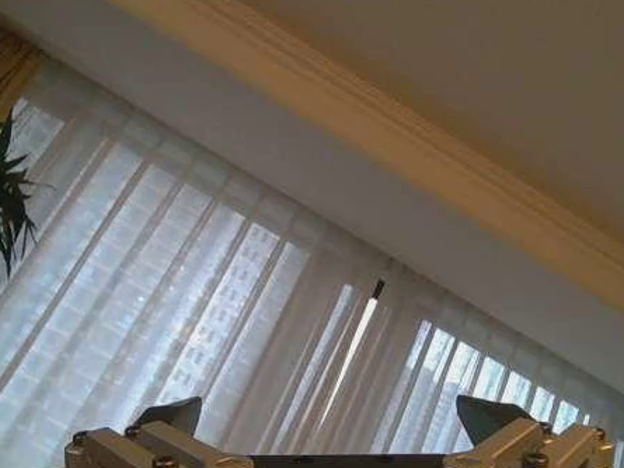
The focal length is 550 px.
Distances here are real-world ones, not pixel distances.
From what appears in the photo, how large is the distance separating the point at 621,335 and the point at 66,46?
261.2 cm

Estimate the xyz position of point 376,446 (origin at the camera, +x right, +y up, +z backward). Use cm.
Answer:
(30.3, -100.5, -254.2)

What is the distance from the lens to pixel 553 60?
159.3 cm

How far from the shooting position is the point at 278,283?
2.736 m

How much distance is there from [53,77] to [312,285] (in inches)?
63.06

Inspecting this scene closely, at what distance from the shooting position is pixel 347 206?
8.004 ft

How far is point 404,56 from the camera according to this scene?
6.063 feet

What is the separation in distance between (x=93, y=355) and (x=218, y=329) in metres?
0.563

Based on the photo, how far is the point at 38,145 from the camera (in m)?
2.576

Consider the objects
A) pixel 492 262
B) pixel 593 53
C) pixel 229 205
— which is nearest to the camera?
pixel 593 53

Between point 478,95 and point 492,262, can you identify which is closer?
point 478,95

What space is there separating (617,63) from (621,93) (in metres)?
0.107

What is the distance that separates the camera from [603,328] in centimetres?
230.8

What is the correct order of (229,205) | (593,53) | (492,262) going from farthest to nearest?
(229,205) > (492,262) > (593,53)

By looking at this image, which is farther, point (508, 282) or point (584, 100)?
point (508, 282)

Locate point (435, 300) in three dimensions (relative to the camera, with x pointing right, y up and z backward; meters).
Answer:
(0.668, -0.364, -3.000)

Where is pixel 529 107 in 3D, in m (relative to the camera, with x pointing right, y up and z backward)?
(0.680, 0.397, -1.777)

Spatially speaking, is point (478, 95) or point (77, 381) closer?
point (478, 95)

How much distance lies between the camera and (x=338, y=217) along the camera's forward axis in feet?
8.447

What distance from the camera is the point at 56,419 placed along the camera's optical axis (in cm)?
224.6

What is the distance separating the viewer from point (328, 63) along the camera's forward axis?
202.1 centimetres

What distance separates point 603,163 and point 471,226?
1.595 feet

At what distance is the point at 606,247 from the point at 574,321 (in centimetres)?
41.1
